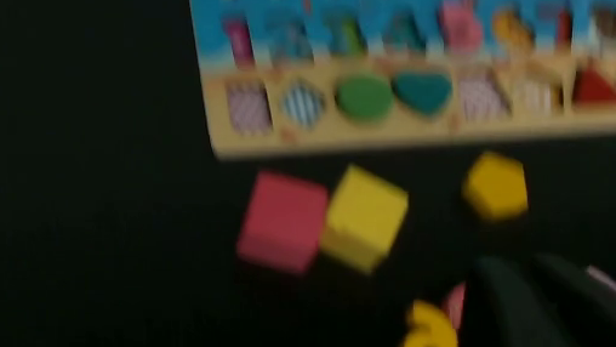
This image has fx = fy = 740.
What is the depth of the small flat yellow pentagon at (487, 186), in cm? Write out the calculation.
True size ≈ 3.6 cm
Edges: (463, 186), (525, 186)
Size in the image = 525 - 463 = 62 px
Depth = focal length × true size / size in the image = 740 × 3.6 / 62 = 43.0 cm
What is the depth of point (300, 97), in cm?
48.4
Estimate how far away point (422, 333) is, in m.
0.394
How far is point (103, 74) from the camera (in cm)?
47.1
